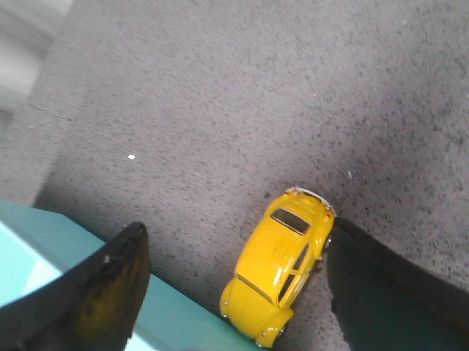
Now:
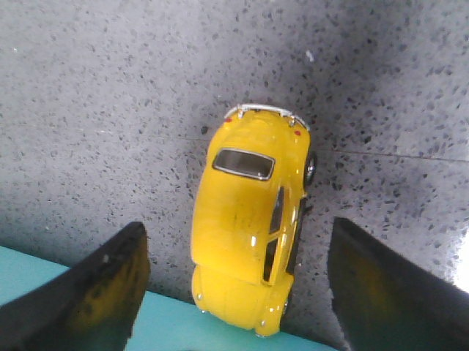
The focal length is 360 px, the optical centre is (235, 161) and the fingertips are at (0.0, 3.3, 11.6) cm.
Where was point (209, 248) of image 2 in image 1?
[250, 265]
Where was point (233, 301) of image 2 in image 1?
[250, 310]
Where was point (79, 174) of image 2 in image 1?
[168, 196]
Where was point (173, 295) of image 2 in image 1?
[199, 303]
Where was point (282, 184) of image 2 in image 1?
[309, 242]
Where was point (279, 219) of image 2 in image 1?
[300, 263]
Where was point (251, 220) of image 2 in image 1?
[285, 254]
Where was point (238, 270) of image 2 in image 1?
[264, 286]
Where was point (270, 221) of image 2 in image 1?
[295, 261]
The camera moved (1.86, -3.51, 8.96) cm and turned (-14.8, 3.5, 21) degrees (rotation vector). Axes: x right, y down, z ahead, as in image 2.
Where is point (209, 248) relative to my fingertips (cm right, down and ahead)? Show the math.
Match in image 1: (250, 265)
Lens distortion: small
Corrected for the turn = (250, 265) rotated by (14.8, -3.5, -21) degrees = (247, 163)
Parallax in y = 163 - 248 = -85 px
Pixels from centre = 163 - 161 = 2 px
Depth = (focal length * move down - pixels from centre * move ahead) / parallax = (360 * (-3.51) - 2 * 8.96) / (-85) = (-1263.6 - 17.92) / (-85) = -1281.52 / (-85) = 15.1 cm
Right of the camera = (x - centre x) * depth / focal length = (209 - 235) * 15.1 / 360 = -1.1 cm
Down from the camera = (y - centre y) * depth / focal length = (248 - 161) * 15.1 / 360 = 3.6 cm
Offset = (right, down, depth) - fingertips = (-1.1, 3.6, 15.1) - (0.0, 3.3, 11.6) = (-1.1, 0.3, 3.5) cm
Between the fingers? no
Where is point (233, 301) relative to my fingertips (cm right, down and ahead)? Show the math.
Match in image 1: (250, 310)
Lens distortion: small
Corrected for the turn = (250, 310) rotated by (14.8, -3.5, -21) degrees = (261, 201)
Parallax in y = 201 - 301 = -100 px
Pixels from centre = 201 - 161 = 40 px
Depth = (focal length * move down - pixels from centre * move ahead) / parallax = (360 * (-3.51) - 40 * 8.96) / (-100) = (-1263.6 - 358.4) / (-100) = -1622 / (-100) = 16.2 cm
Right of the camera = (x - centre x) * depth / focal length = (233 - 235) * 16.2 / 360 = -0.1 cm
Down from the camera = (y - centre y) * depth / focal length = (301 - 161) * 16.2 / 360 = 6.3 cm
Offset = (right, down, depth) - fingertips = (-0.1, 6.3, 16.2) - (0.0, 3.3, 11.6) = (-0.1, 3.0, 4.6) cm
Between the fingers? no
